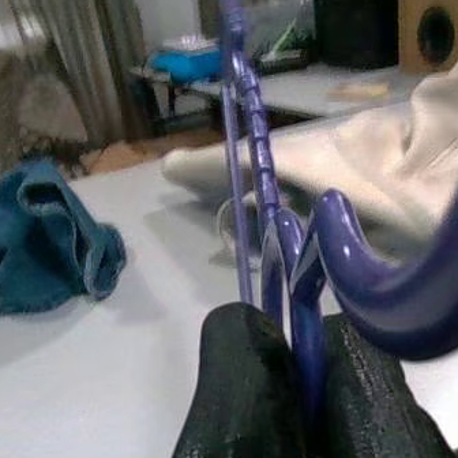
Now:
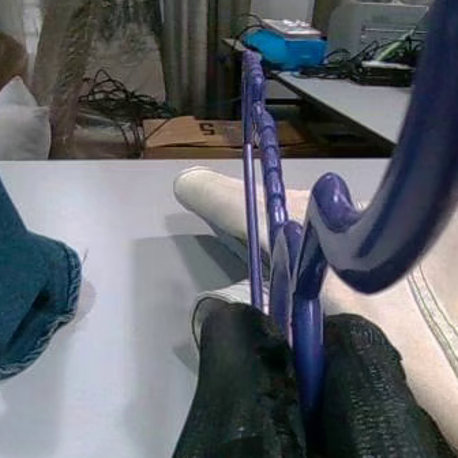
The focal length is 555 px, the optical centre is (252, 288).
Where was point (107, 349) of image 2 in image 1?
[163, 270]
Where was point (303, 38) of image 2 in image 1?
[203, 51]
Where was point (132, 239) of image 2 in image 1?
[141, 215]
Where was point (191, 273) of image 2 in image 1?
[195, 221]
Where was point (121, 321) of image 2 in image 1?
[163, 255]
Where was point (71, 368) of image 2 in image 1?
[146, 283]
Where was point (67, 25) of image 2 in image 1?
out of view
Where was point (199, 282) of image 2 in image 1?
[204, 225]
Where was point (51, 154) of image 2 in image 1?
hidden
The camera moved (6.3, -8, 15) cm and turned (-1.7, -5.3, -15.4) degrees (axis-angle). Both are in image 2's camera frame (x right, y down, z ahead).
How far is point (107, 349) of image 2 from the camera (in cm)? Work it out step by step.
Same point in image 1: (163, 270)
Lens distortion: small
Without the rotation = (163, 270) rotated by (1.7, 5.3, 15.4) degrees = (224, 238)
Parallax in x = 224 − 107 = 117 px
Pixels from centre = 224 − 252 = -28 px
Depth = (focal length × move right − pixels from centre × move ahead) / parallax = (555 × 6.3 − (-28) × 15) / 117 = (3496.5 − (-420)) / 117 = 3916.5 / 117 = 33.5 cm
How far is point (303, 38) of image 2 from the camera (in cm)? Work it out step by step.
Same point in image 1: (203, 51)
Lens distortion: small
Without the rotation = (203, 51) rotated by (1.7, 5.3, 15.4) degrees = (321, 33)
Parallax in x = 321 − 303 = 18 px
Pixels from centre = 321 − 252 = 69 px
Depth = (focal length × move right − pixels from centre × move ahead) / parallax = (555 × 6.3 − 69 × 15) / 18 = (3496.5 − 1035) / 18 = 2461.5 / 18 = 136.8 cm
